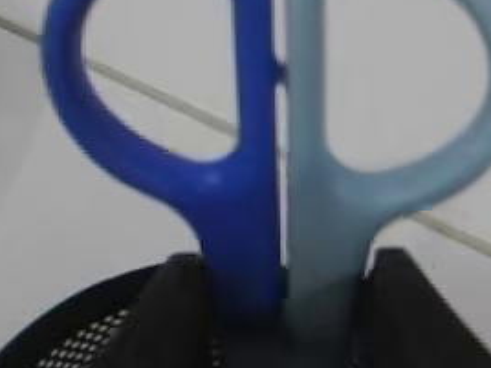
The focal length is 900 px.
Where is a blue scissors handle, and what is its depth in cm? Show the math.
Location: (226, 196)
Opposite edges: (64, 123), (273, 119)
Size in the image = √((273 - 64)² + (123 - 119)²) = 209 px
Real size ≈ 2.5 cm
Depth = focal length × real size / size in the image = 900 × 2.5 / 209 = 10.8 cm
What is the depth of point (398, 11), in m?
0.356
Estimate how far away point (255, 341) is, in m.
0.114
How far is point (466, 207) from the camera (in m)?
0.290
